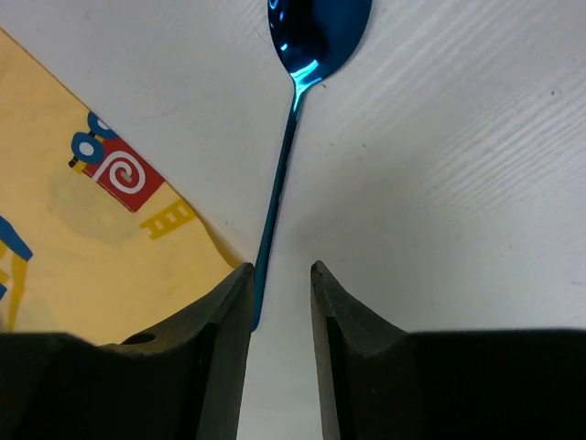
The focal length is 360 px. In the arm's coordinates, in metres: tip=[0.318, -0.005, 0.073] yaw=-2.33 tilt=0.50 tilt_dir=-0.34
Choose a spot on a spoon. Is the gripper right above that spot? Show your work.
Spoon: at (316, 34)
Spot straight below the gripper: (305, 220)
Offset right in the picture ≈ 0.006 m
Offset up in the picture ≈ 0.088 m
Picture right, in the arm's axes = (cos(yaw), sin(yaw)) = (cos(-2.33), sin(-2.33)) = (-0.688, -0.725)
Picture up, in the arm's axes = (-sin(yaw), cos(yaw)) = (0.725, -0.688)
Move = offset right · picture right + offset up · picture up = 0.006 · (-0.688, -0.725) + 0.088 · (0.725, -0.688) = (0.060, -0.065) m
Goal = tip + move = (0.318, -0.005) + (0.060, -0.065) = (0.378, -0.070) m
Length of the move = √(0.060² + (-0.065)²) = 0.088 m
Lined up (within 0.02 m)? 0.088 ≥ 0.02, so no
